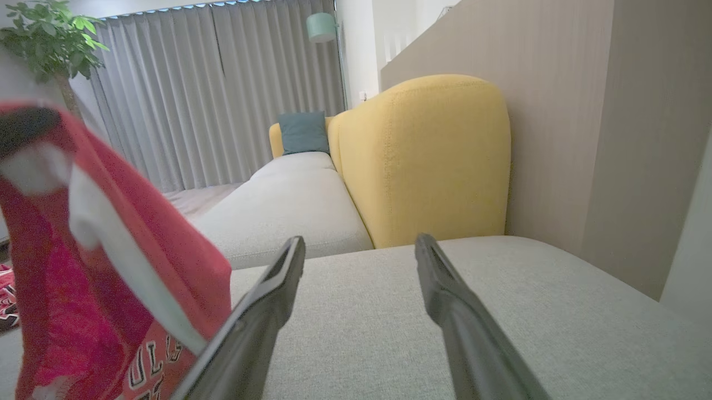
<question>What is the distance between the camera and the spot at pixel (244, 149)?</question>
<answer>about 358 cm</answer>
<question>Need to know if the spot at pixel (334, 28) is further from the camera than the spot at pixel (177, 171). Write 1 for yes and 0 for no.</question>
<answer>0</answer>
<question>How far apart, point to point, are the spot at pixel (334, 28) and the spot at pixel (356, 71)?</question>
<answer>about 79 cm</answer>
